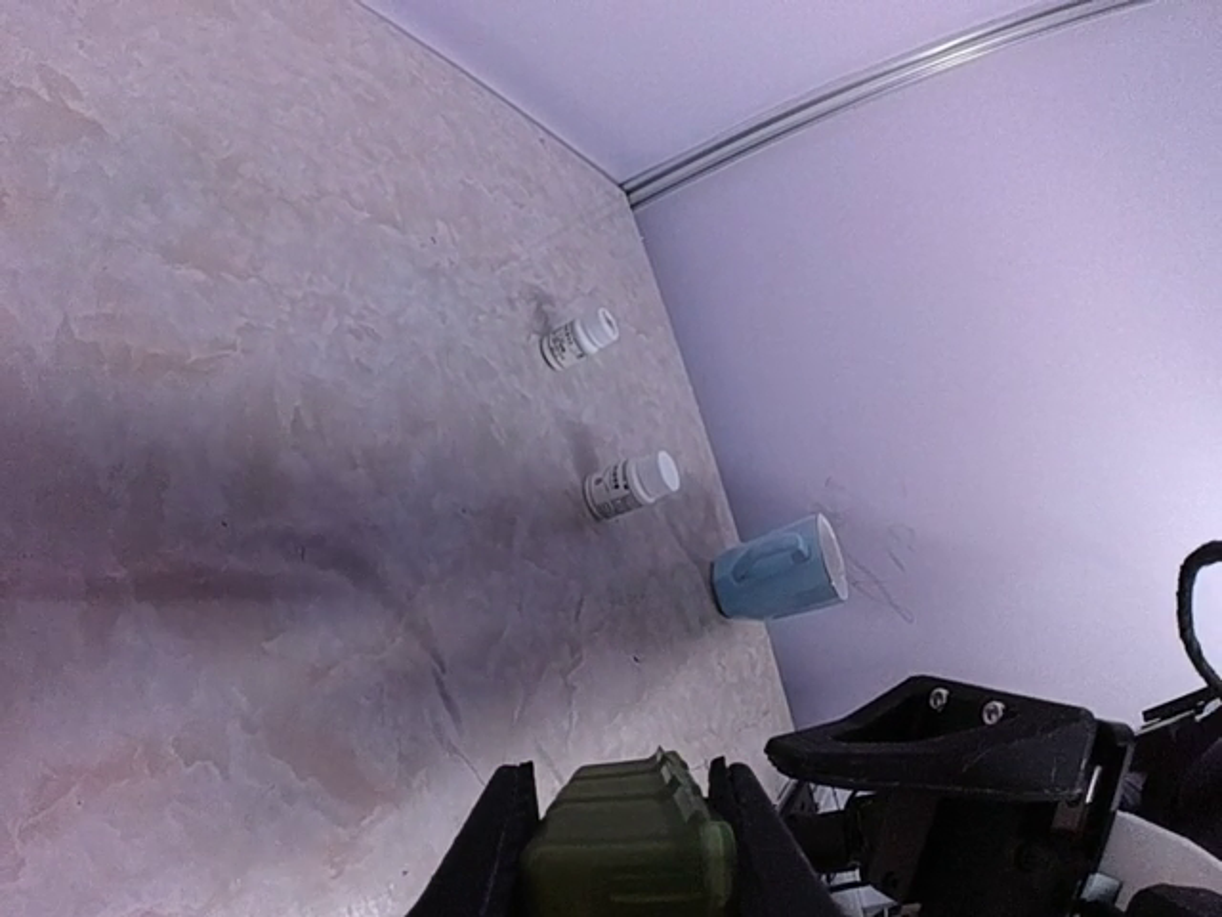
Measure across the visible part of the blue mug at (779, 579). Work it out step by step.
Real span ≈ 7.4 cm
Edge pixels: (765, 535), (791, 613)
Apparent span = √((791 − 765)² + (613 − 535)²) = 82 px
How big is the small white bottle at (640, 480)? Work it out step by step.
Real span ≈ 6.4 cm
Edge pixels: (587, 499), (676, 469)
Apparent span = √((676 − 587)² + (499 − 469)²) = 94 px
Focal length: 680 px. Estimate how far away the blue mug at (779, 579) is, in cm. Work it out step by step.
Depth = focal length × real span ÷ apparent span = 680 × 7.4 ÷ 82 = 61.4 cm
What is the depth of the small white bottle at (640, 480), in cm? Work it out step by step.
Depth = focal length × real span ÷ apparent span = 680 × 6.4 ÷ 94 = 46.3 cm
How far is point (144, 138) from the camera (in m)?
0.22
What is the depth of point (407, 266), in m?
0.37
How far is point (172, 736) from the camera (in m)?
0.17
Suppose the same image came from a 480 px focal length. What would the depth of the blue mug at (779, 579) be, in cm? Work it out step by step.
Depth = focal length × real span ÷ apparent span = 480 × 7.4 ÷ 82 = 43.3 cm
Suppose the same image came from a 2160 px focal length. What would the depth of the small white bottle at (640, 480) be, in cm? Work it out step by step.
Depth = focal length × real span ÷ apparent span = 2160 × 6.4 ÷ 94 = 147.1 cm
